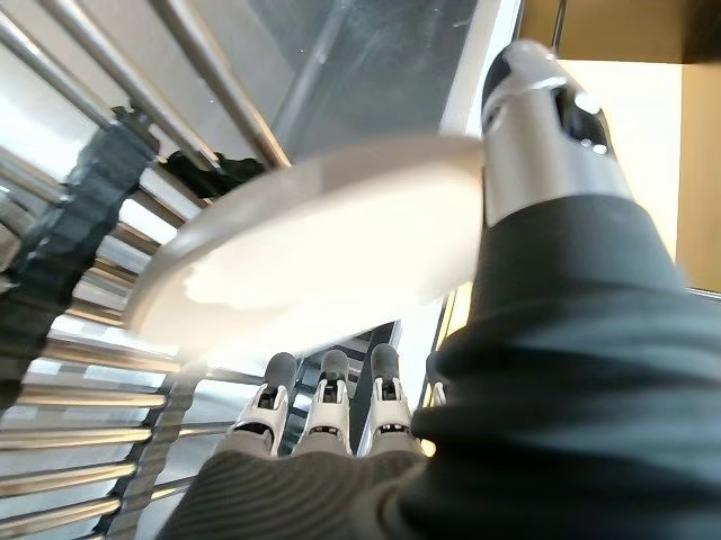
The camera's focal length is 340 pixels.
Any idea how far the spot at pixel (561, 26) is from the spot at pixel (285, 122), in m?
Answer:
The distance is about 0.480 metres.
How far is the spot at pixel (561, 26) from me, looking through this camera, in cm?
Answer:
It's 54.4 centimetres away.
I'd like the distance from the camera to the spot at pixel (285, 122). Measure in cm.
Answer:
41.0 centimetres or so.
